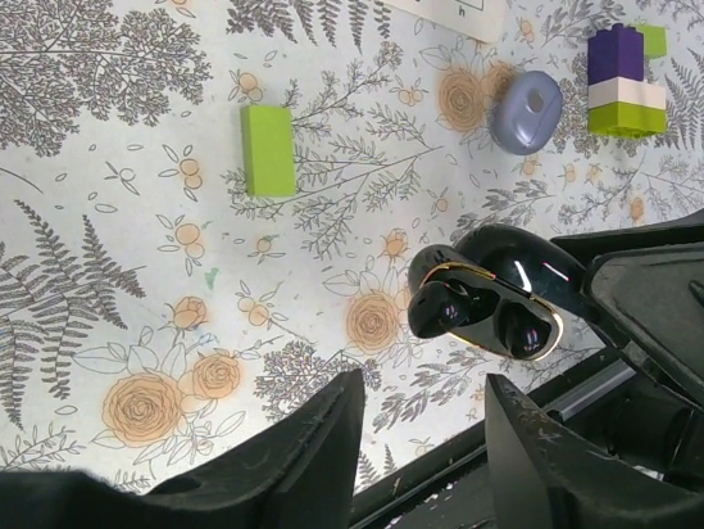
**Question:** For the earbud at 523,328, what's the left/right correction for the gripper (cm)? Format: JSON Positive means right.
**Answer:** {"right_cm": 3}

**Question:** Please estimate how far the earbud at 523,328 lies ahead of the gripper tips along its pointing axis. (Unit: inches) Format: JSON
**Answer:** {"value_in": 1}

